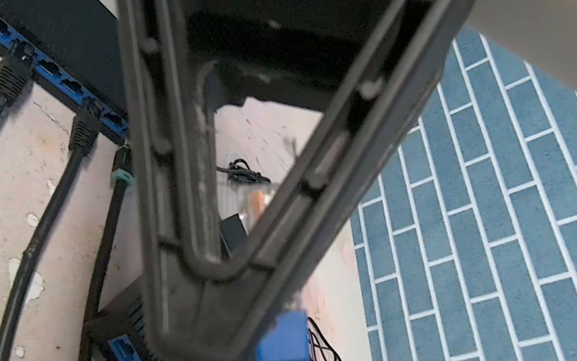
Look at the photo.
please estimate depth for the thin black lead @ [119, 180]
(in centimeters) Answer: 28.2 centimeters
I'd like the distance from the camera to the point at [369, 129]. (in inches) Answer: 2.8 inches
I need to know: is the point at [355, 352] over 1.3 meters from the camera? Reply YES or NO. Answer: NO
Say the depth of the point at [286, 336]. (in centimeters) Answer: 7.4 centimeters
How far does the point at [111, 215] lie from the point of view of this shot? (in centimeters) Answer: 27.0 centimeters
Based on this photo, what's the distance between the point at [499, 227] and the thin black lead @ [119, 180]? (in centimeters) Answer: 50.2 centimeters
